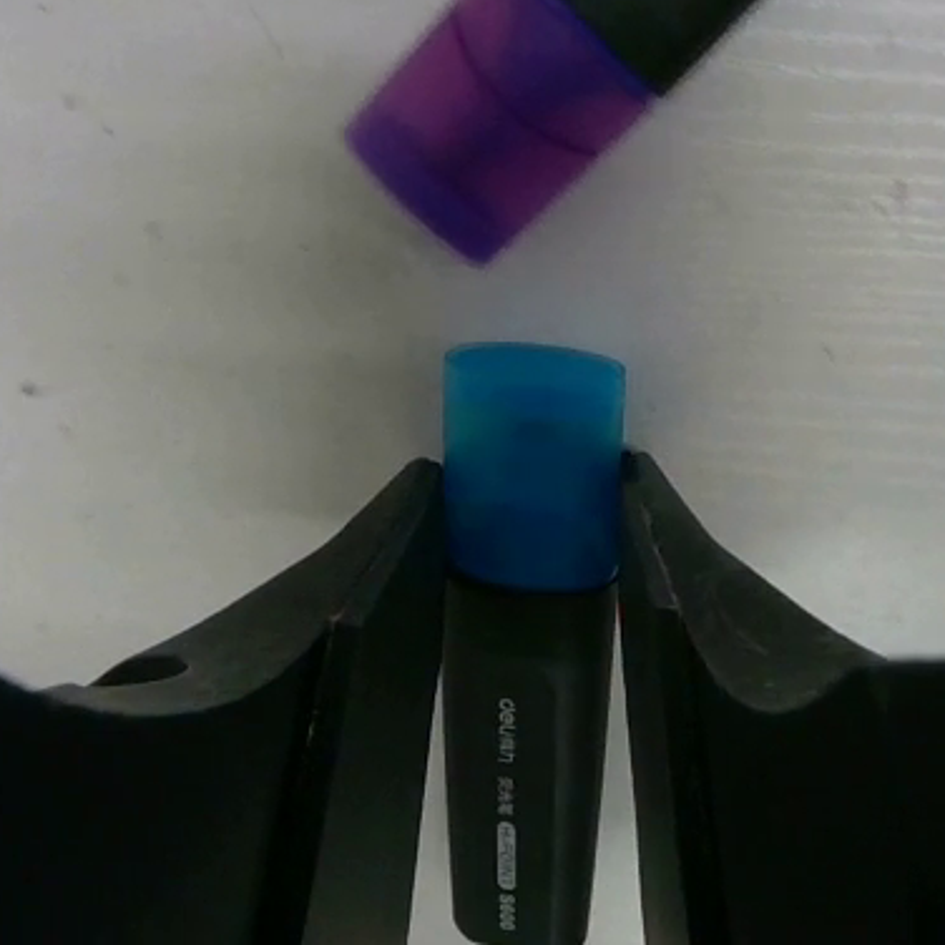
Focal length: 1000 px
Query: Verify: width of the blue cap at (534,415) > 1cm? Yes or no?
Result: Yes
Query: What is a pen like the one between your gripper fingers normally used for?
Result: Highlighting or marking text
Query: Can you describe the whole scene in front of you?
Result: Your two black gripper fingers are on either side of a black pen with a translucent blue cap and small white lettering on its body. Beyond it, another dark object with a translucent purple end is partly in view. Both are over a pale, slightly marked surface.
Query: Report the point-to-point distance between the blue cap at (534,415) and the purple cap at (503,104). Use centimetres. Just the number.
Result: 4.0
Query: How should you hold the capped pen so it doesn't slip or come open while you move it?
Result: Keep a steady, gentle grip on its sides and avoid pulling on the cap.
